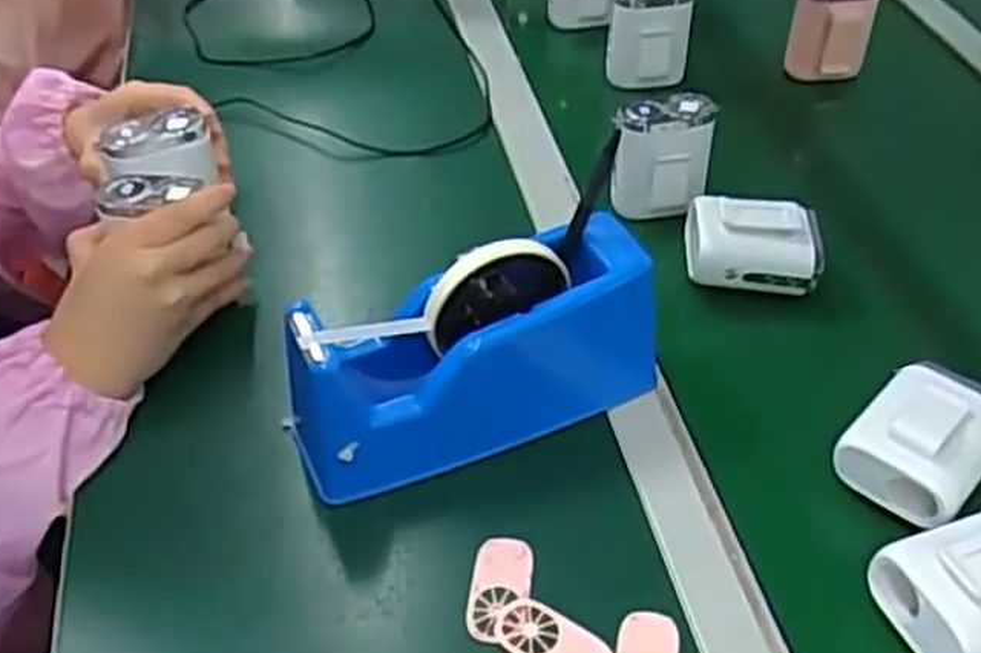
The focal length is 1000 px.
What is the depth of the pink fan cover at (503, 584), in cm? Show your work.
Edge pixels: (509, 537), (490, 644)
Real size ≈ 5.4 cm
Apparent size = √((509 - 490)² + (644 - 537)²) = 109 px
Depth = focal length · real size / apparent size = 1000 · 5.4 / 109 = 49.5 cm
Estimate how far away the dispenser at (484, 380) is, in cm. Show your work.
Edge pixels: (290, 418), (656, 308)
Real size ≈ 20.8 cm
Apparent size = √((656 - 290)² + (418 - 308)²) = 382 px
Depth = focal length · real size / apparent size = 1000 · 20.8 / 382 = 54.5 cm
